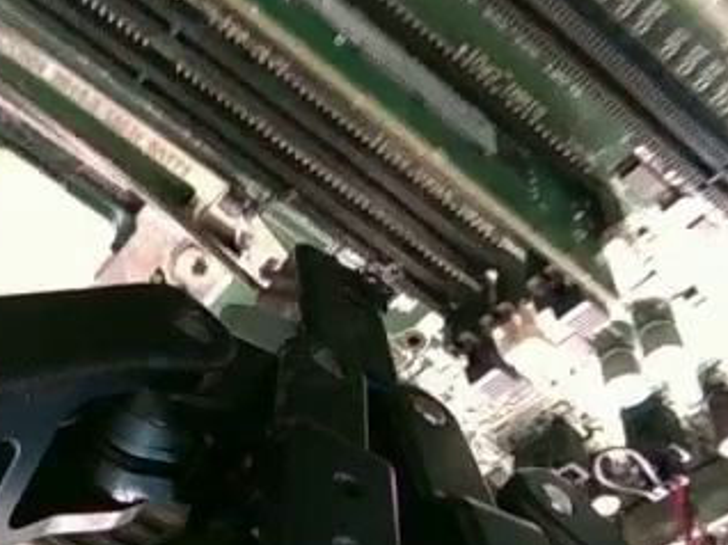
From the camera, how far is the point at (216, 21) (inches)?
5.8 inches
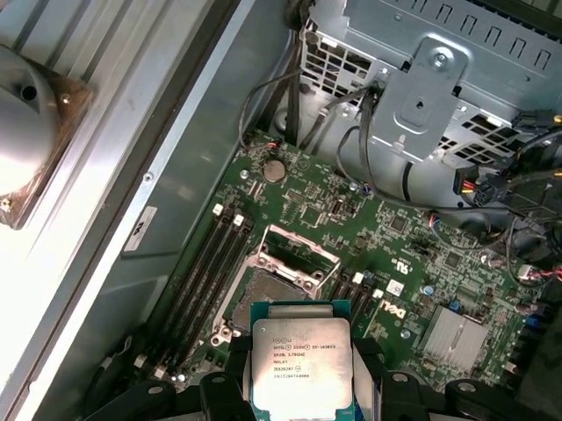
From the camera, how far is the point at (450, 328) (inches)?
11.9 inches
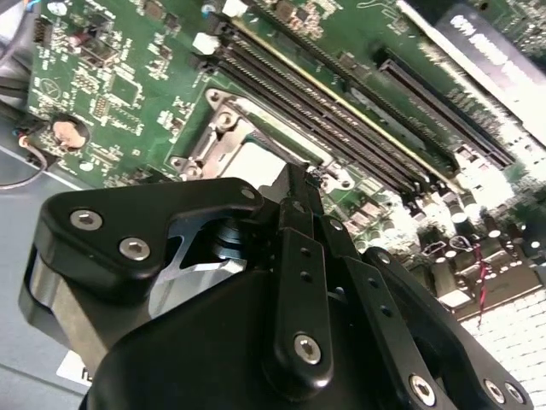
From the camera, how far is the point at (413, 204) (inches)?
7.7 inches
